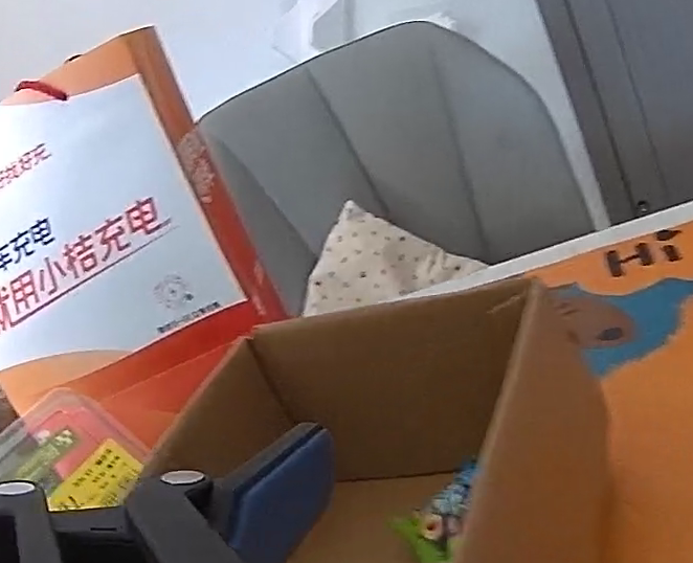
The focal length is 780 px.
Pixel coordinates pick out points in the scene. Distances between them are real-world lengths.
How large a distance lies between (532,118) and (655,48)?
1026 millimetres

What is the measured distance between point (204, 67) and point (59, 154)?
1646mm

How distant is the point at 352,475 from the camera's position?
15.67 inches

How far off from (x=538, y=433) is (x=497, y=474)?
0.038 metres

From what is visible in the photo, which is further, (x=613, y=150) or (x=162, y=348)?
(x=613, y=150)

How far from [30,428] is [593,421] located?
0.973 ft

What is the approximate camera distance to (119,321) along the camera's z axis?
0.504 metres

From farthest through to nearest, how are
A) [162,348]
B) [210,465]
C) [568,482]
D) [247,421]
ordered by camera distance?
[162,348], [247,421], [210,465], [568,482]

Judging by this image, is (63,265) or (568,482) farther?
(63,265)

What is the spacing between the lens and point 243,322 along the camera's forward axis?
0.513 metres

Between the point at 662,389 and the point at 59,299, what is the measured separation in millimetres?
374

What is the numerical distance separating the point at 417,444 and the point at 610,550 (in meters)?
0.111

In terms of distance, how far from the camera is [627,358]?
1.317 ft

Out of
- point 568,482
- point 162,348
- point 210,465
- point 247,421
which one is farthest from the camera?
point 162,348

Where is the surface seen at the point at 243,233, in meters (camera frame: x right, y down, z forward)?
(-0.075, -0.034, 0.564)

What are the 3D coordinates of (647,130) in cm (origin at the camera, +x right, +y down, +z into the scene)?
(74.8, -38.3, 183.8)

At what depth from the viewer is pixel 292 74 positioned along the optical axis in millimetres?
1007

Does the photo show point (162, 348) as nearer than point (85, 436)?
No

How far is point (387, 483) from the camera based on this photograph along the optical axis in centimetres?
38.6

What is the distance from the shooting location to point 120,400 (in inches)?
20.59

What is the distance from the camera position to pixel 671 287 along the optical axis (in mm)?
443

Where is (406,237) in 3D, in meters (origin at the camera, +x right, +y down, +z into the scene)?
(0.074, -0.055, 0.964)

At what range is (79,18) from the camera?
2.043 metres
